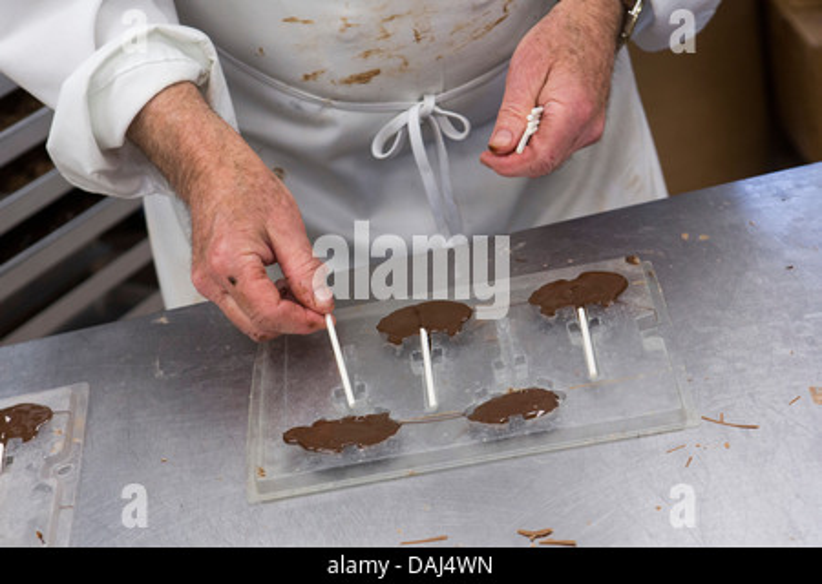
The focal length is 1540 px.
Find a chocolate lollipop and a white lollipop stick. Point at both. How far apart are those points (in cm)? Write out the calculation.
Chocolate lollipop: at (581, 300), depth ≈ 116.8 cm
White lollipop stick: at (340, 360), depth ≈ 115.4 cm
Difference in the image plane ≈ 18.8 cm
Depth difference = 116.8 - 115.4 = 1.4 cm
Distance = √(difference in the image plane² + depth difference²) = √(18.8² + 1.4²) = 18.9 cm
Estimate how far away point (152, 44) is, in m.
1.206
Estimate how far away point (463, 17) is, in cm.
127.9
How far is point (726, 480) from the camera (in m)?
1.027
